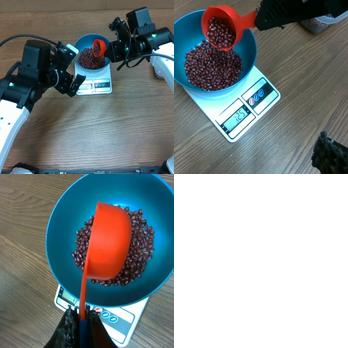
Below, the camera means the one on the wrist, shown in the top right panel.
forward reach from fingertips to the beans at [210, 72]: 0.22 m
the beans at [210, 72] lateral offset from jaws: Left: 0.06 m
